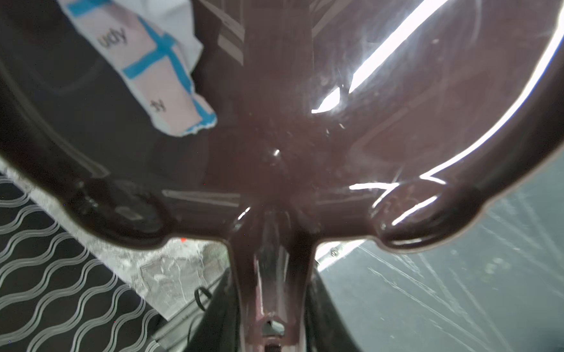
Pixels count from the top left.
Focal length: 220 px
[request] Which object lies further away from the lens, the spot at column 516, row 228 or the spot at column 51, row 284?
[reply] The spot at column 51, row 284
[request] Which object lies further away from the lens, the spot at column 167, row 327 or the spot at column 404, row 263?
[reply] The spot at column 167, row 327
[request] Which object lies further away from the lens, the spot at column 446, row 337 or the spot at column 63, row 254?
[reply] The spot at column 63, row 254
[request] What is the distance between the camera and the spot at column 436, row 307?
[reply] 0.336m
[request] Measure the straight-line distance from the spot at column 446, row 337 to the spot at column 51, row 284.
[reply] 0.687m
[request] Now find how far the spot at column 404, row 263 is from the spot at column 516, row 228.
[reply] 0.133m
